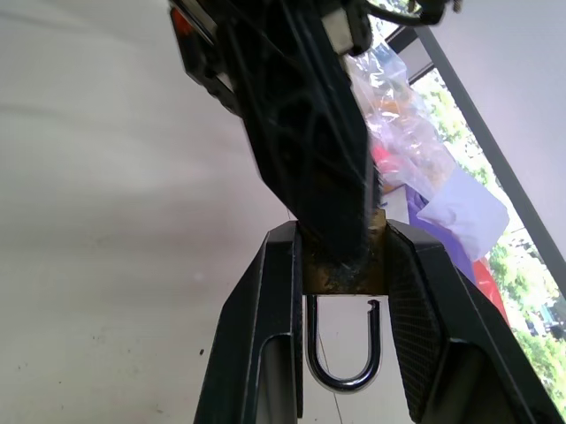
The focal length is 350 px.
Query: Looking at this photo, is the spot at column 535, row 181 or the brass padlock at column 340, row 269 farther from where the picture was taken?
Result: It would be the spot at column 535, row 181.
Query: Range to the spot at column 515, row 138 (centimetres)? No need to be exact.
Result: It's 66 centimetres away.
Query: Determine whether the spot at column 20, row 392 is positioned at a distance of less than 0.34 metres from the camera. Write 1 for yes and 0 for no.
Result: 1
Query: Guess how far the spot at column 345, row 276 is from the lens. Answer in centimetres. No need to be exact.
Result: Looks like 9 centimetres.
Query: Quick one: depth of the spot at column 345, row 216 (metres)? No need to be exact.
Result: The spot at column 345, row 216 sits about 0.08 metres away.
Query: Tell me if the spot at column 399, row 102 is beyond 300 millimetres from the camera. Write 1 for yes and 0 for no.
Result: 1
